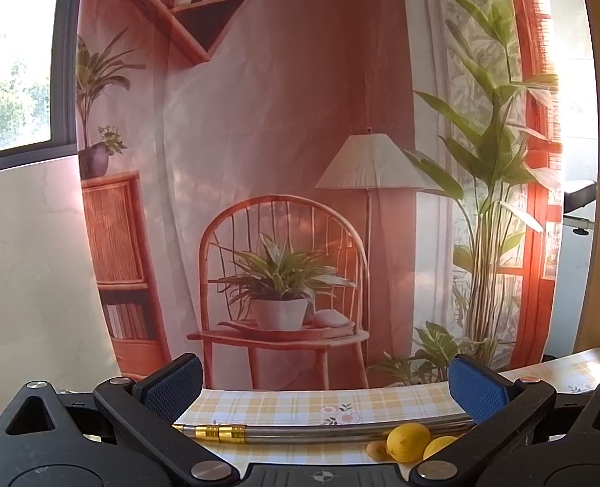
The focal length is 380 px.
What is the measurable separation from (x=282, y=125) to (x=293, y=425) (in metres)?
0.61

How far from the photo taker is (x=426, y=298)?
88.6cm

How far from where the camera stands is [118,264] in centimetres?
94.4

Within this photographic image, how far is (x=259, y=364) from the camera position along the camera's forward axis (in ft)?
3.20

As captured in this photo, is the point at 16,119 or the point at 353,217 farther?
the point at 16,119

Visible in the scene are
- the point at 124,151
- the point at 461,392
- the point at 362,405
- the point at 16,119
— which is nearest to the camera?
the point at 461,392

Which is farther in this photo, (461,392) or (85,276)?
(85,276)

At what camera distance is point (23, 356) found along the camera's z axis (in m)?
1.01

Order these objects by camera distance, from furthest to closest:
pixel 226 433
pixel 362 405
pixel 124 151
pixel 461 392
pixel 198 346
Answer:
pixel 198 346
pixel 124 151
pixel 362 405
pixel 226 433
pixel 461 392

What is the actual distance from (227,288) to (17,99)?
1.10 m

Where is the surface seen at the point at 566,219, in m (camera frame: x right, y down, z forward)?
(0.807, -0.084, 0.963)

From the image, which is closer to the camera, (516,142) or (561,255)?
(516,142)

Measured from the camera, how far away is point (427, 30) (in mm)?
735

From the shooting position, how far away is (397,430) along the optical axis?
45.9 centimetres

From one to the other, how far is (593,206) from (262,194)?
0.98 metres

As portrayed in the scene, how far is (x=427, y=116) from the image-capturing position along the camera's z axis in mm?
783

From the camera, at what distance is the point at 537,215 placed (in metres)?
0.80

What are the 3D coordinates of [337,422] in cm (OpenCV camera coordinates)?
(5.6, 28.0, 55.6)

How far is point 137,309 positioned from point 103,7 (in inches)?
33.04

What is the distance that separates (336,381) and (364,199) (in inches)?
18.77

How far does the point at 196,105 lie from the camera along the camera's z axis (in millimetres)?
833

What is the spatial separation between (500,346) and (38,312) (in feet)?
4.62

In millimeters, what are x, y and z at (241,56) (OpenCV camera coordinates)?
(-137, -426, 795)
